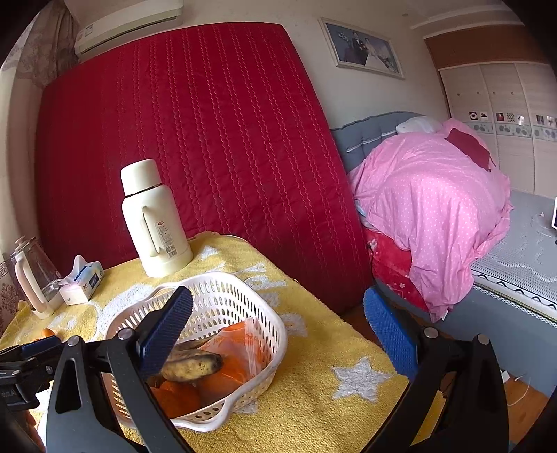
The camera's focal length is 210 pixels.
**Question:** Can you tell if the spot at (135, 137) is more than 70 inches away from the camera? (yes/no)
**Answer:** No.

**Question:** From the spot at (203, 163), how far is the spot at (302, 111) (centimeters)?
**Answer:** ~61.1 centimeters.

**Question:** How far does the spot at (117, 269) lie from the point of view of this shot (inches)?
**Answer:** ~18.1 inches.

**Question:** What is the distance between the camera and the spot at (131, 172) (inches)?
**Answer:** ~14.0 inches.

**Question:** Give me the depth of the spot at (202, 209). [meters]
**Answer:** ~0.922 meters.

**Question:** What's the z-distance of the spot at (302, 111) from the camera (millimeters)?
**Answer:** ~1061 millimeters.

